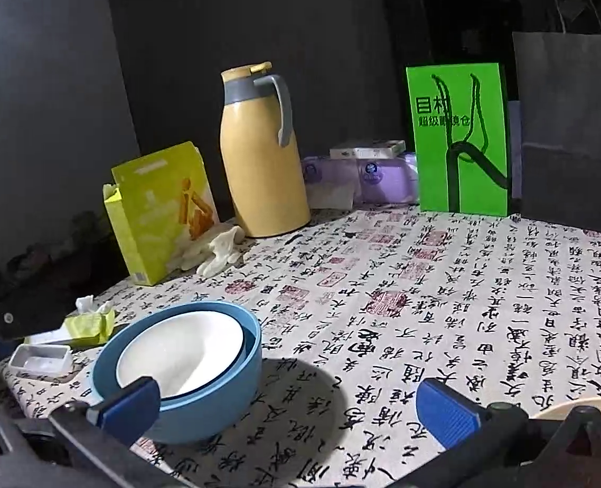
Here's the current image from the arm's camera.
[request] Distance of the black paper bag located at (587, 134) from the lens?
[reply] The black paper bag located at (587, 134) sits about 501 mm away.
[request] Depth ordering question: the point at (15, 161) in front of the point at (334, 265) relative to the camera? Write 1 for yes and 0 for no.
[reply] 0
[request] How far off is the point at (15, 161) from the black paper bag located at (587, 134)?
[reply] Estimated: 2802 mm.
[request] Find the distance between the point at (340, 9) and the camera.
[reply] 2598 mm or so.
[request] Now determine: the point at (6, 22) or the point at (307, 355), which is farther from the camera?
[reply] Looks like the point at (6, 22).
[request] I'm checking: the point at (583, 382) further than 100 mm from the camera? Write 1 for yes and 0 for no.
[reply] 1
[request] What's the depth of the point at (251, 1) in this frame?
[reply] Looks like 2808 mm.
